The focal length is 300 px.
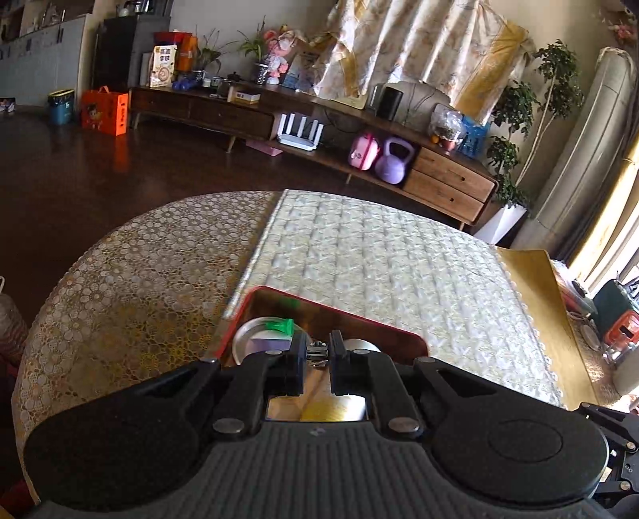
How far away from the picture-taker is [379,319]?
14.64 inches

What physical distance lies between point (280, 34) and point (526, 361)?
2.01 meters

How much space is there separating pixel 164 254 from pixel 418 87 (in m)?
1.84

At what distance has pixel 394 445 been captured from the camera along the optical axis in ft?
0.17

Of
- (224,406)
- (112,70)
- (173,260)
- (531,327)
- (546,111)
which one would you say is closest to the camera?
(224,406)

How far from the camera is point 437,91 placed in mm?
1535

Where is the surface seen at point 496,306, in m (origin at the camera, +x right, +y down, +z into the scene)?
(0.330, 0.073, 0.474)

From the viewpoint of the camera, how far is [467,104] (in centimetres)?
144.1

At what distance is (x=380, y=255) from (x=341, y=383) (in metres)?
0.40

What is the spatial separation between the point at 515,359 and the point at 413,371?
424 mm

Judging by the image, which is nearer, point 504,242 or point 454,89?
point 454,89

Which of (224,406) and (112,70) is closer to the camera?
(224,406)

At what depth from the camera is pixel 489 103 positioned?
1.34m

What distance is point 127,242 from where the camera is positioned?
349mm

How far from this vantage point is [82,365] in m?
0.21

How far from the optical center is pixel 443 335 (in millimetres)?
381

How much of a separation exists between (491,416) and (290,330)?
0.752 ft

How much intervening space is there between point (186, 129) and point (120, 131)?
1.672ft

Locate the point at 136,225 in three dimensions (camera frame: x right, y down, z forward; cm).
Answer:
(-26.1, -6.0, 37.8)

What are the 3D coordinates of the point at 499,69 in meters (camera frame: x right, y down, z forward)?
(1.103, -1.191, 1.257)

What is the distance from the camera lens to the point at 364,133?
1611 mm

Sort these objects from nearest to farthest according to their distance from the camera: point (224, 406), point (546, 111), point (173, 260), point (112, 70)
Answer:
point (224, 406), point (173, 260), point (546, 111), point (112, 70)

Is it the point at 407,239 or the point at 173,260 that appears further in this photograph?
the point at 407,239
